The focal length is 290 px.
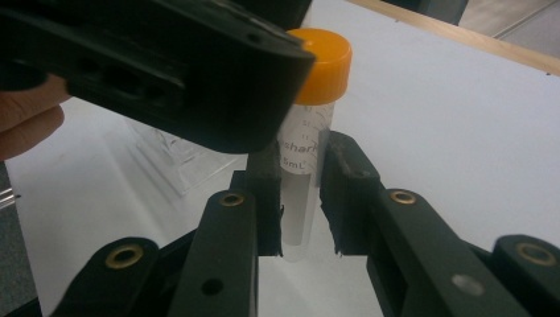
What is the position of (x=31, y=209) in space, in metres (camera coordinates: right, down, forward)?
(-0.180, 0.037, 0.206)

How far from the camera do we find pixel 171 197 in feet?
0.699

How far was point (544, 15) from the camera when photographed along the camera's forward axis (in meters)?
2.112

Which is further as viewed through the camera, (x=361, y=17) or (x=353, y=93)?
(x=361, y=17)

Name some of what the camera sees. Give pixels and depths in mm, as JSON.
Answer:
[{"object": "tube", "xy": [305, 164], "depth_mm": 89}]

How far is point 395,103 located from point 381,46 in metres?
0.122

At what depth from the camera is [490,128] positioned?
26.3 centimetres

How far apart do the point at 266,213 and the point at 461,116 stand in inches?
10.68

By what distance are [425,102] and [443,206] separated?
5.04 inches

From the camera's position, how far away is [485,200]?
0.210 metres

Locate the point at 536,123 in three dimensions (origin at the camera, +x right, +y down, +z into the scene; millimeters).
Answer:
(240, -33, 267)

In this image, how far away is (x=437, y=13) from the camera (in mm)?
1494

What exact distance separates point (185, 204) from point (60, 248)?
82 mm

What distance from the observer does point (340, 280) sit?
17.1 centimetres

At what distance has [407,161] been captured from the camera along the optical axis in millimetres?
236

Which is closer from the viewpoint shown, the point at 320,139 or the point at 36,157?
the point at 320,139

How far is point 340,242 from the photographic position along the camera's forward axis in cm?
8.3

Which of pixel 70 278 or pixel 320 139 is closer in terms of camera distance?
pixel 320 139
